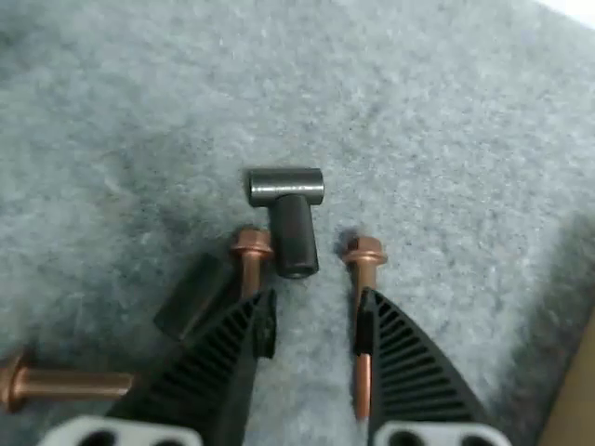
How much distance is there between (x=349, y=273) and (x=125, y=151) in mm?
121

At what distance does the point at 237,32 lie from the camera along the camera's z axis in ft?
0.830

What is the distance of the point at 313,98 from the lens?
239 millimetres

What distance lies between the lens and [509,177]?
0.781 ft

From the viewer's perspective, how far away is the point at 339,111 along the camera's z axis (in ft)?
0.782

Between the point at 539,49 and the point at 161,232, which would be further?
the point at 539,49

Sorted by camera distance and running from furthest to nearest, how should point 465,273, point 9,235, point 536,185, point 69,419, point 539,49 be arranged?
point 539,49 > point 536,185 > point 465,273 > point 9,235 > point 69,419

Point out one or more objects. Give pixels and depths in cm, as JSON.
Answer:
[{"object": "crosswise sleeve", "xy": [286, 186], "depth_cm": 19.3}, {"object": "grey desk", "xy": [465, 121], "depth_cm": 25.2}]

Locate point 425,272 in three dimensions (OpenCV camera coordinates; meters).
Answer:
(0.056, 0.024, 0.201)

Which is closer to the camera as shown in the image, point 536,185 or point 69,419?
point 69,419

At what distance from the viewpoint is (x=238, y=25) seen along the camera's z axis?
0.839 ft

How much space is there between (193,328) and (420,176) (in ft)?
0.461

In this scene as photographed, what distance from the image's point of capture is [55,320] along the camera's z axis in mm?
163

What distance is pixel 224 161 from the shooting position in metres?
0.209

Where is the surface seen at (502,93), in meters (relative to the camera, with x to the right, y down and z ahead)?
(0.124, -0.083, 0.270)

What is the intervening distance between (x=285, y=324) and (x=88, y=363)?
76 mm

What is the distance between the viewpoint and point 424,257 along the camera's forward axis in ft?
0.670

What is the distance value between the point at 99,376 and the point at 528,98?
28.3cm
